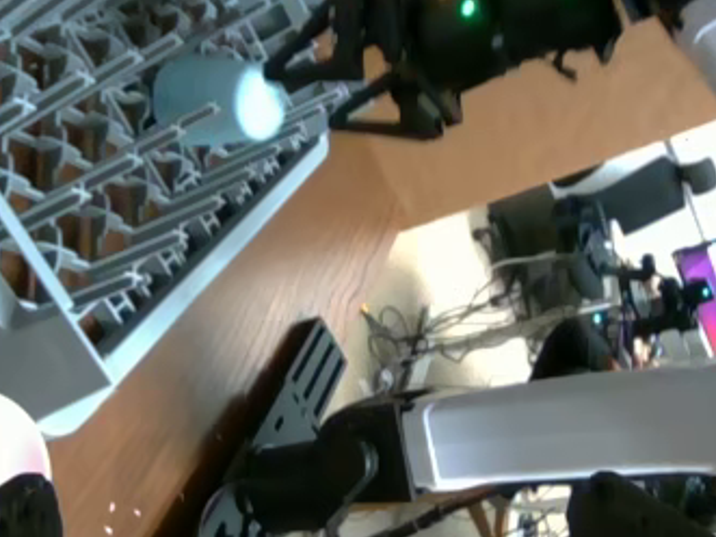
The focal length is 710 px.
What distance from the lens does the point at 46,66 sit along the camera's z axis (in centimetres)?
47.8

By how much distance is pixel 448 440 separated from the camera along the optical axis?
449 mm

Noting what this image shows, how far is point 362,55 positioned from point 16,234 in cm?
22.6

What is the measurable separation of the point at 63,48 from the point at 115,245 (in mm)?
142

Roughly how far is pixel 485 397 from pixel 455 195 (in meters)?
0.57

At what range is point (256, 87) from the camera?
0.51m

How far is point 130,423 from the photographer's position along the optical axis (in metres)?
0.47

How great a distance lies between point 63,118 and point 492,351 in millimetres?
2701

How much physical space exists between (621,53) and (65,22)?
0.62 meters

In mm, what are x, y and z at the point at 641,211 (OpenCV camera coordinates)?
(1372, -281, 3488)

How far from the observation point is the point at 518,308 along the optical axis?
318.3 cm

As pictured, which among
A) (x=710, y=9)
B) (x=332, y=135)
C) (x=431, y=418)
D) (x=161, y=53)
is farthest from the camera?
(x=332, y=135)

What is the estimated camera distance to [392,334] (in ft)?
8.69

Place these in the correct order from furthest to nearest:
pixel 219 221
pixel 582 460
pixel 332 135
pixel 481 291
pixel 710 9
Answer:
1. pixel 481 291
2. pixel 332 135
3. pixel 219 221
4. pixel 582 460
5. pixel 710 9

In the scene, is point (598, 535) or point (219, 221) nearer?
point (598, 535)

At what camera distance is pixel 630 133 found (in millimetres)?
880

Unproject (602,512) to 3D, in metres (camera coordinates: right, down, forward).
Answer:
(0.031, 0.030, 0.090)

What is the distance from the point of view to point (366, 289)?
830mm

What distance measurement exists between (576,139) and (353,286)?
1.147ft

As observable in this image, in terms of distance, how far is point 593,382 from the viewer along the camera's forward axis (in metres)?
0.42

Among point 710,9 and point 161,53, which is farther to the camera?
point 161,53

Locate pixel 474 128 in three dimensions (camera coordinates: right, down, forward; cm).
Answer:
(15.1, -18.2, 92.5)

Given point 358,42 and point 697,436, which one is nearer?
point 697,436
